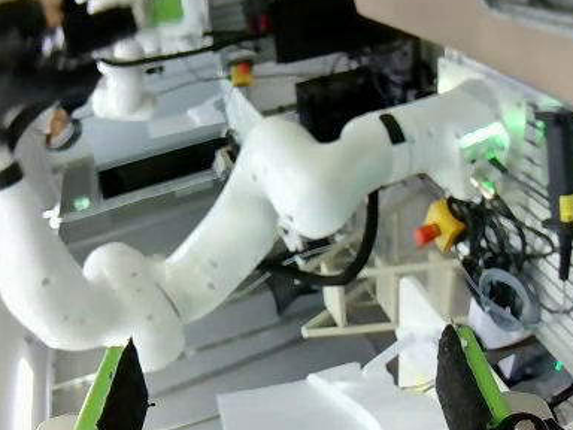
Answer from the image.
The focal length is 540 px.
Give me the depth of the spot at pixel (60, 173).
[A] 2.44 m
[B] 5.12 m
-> [B] 5.12 m
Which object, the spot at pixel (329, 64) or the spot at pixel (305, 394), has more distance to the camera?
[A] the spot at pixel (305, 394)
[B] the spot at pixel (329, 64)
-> [B] the spot at pixel (329, 64)
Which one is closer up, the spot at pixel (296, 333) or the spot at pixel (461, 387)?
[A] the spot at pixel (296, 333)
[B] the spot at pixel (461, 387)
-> [B] the spot at pixel (461, 387)
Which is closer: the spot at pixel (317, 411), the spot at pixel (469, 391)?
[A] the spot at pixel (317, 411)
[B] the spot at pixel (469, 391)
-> [B] the spot at pixel (469, 391)
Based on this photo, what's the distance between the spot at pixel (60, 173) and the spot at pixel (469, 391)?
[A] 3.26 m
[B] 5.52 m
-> [B] 5.52 m
